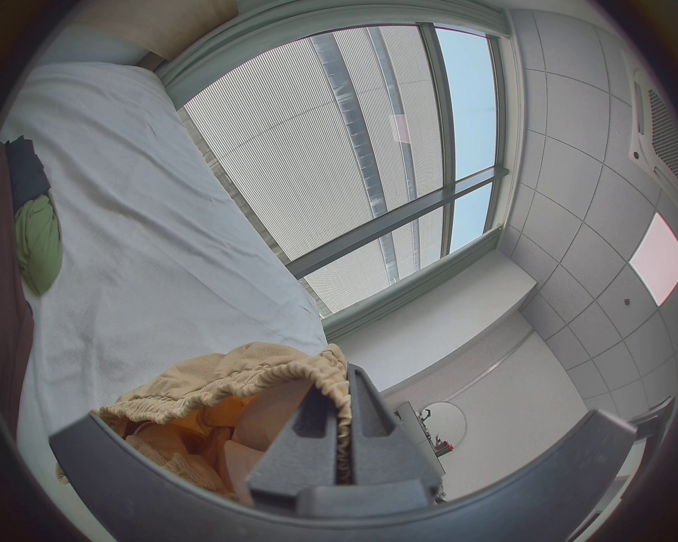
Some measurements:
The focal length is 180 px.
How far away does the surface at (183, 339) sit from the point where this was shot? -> Approximately 0.30 m.
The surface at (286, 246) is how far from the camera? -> Approximately 1.42 m.
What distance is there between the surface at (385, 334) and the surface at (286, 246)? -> Approximately 1.48 m.
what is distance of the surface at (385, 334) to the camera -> Approximately 2.04 m.
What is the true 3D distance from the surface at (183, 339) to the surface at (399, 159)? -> Approximately 1.60 m.
